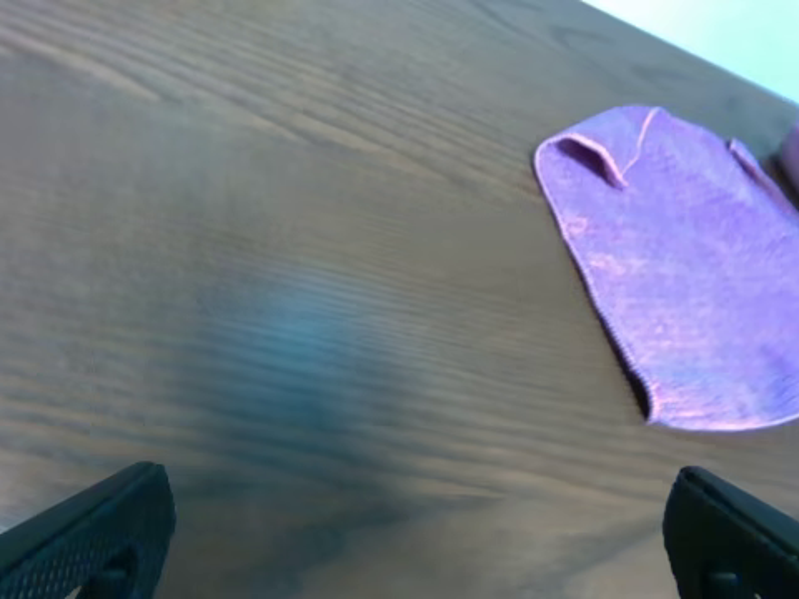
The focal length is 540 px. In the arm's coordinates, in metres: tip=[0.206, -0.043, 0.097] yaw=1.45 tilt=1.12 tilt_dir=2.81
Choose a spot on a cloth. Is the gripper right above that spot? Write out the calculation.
Cloth: pixel (766, 318)
Going straight down, the gripper lands at: (273, 580)
Error right in the picture ≈ 0.326 m
Error up in the picture ≈ 0.190 m
Picture right, in the arm's axes = (cos(yaw), sin(yaw)) = (cos(1.45), sin(1.45)) = (0.121, 0.993)
Picture up, in the arm's axes = (-sin(yaw), cos(yaw)) = (-0.993, 0.121)
Move = error right * picture right + error up * picture up = 0.326 * (0.121, 0.993) + 0.190 * (-0.993, 0.121) = (-0.149, 0.347) m
Target = tip + move = (0.206, -0.043) + (-0.149, 0.347) = (0.057, 0.304) m
Distance to move = sqrt((-0.149)^2 + 0.347^2) = 0.378 m
Lined up (within 0.02 m)? 0.378 >= 0.02, so no
